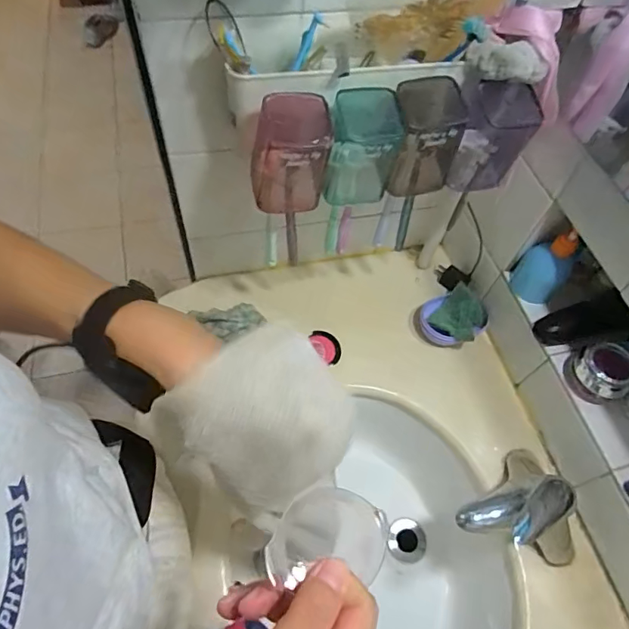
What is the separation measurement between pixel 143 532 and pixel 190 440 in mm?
87

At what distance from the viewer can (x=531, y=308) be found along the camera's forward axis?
67.4cm

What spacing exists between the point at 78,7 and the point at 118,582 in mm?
2701

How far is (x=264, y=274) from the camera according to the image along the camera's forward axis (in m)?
0.767

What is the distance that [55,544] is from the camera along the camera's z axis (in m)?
0.261

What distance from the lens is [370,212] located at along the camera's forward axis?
72.5 centimetres

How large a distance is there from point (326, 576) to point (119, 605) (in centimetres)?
17.5

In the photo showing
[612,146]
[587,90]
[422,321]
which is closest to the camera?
[587,90]

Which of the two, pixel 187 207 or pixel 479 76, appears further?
pixel 187 207

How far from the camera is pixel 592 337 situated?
0.597m

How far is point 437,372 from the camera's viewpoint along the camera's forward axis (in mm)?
724

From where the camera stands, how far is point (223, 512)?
61.6 cm

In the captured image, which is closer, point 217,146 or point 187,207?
point 217,146

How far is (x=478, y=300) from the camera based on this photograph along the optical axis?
0.730m

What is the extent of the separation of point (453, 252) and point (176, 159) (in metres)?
0.489

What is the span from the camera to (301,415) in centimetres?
34.4

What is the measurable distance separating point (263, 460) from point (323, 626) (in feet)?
0.419

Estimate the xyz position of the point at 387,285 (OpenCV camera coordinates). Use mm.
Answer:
(119, -48, 780)

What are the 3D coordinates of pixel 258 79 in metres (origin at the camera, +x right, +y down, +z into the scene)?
(-0.051, -0.214, 0.435)

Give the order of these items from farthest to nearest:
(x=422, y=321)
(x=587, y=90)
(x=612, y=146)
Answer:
(x=422, y=321), (x=612, y=146), (x=587, y=90)

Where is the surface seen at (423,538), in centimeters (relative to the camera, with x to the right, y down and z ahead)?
(16.7, 34.3, 73.0)

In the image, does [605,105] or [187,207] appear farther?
[187,207]

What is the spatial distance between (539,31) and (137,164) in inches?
68.05
